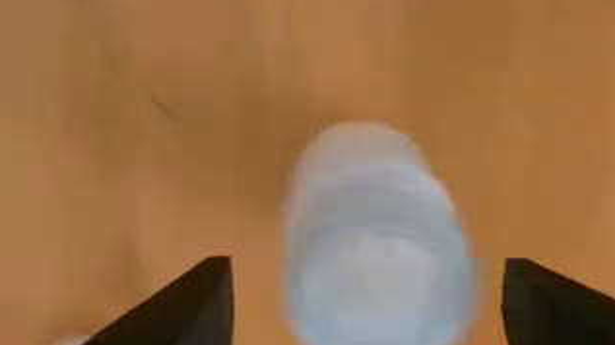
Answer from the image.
camera depth of the white-capped pill bottle at 377,250: 10.2 cm
pixel 113,47 distance from viewpoint: 15.4 cm
pixel 592,249 depth from viewpoint: 16.4 cm
camera depth of pixel 82,18: 15.3 cm
pixel 163,221 depth (from camera): 16.5 cm
pixel 39,138 camera distance: 16.1 cm
